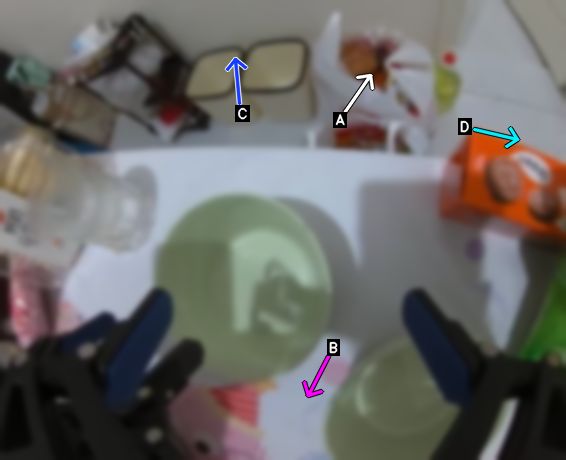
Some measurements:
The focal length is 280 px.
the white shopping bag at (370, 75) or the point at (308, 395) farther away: The white shopping bag at (370, 75).
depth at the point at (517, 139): 716 millimetres.
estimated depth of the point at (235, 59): 799 millimetres.
